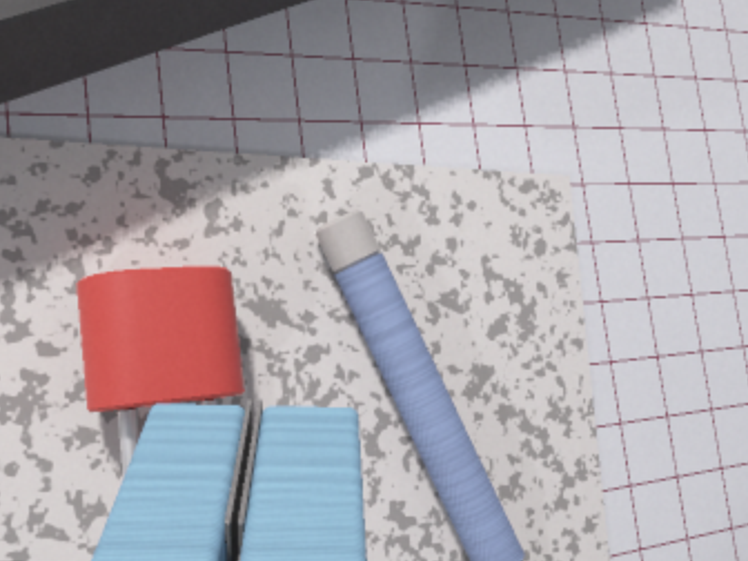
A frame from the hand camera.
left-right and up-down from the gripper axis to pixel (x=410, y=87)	3.5 cm to the right, then 2.5 cm up
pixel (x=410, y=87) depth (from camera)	24.4 cm
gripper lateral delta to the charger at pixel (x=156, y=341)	2.8 cm to the left
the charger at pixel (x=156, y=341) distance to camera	17.8 cm
